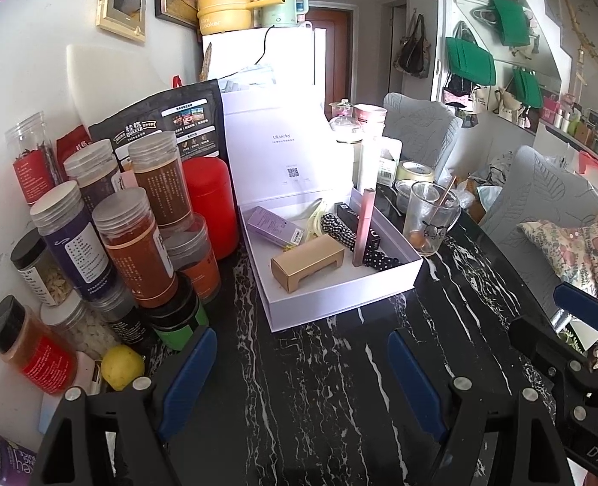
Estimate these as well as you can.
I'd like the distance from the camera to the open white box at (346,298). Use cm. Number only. 32.8
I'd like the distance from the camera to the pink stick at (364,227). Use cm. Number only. 36.0
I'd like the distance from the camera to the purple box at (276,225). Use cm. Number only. 43.9
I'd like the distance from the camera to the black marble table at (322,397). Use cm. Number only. 25.4
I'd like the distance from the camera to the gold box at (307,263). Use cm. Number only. 36.0
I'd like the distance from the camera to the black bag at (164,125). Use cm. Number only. 36.3
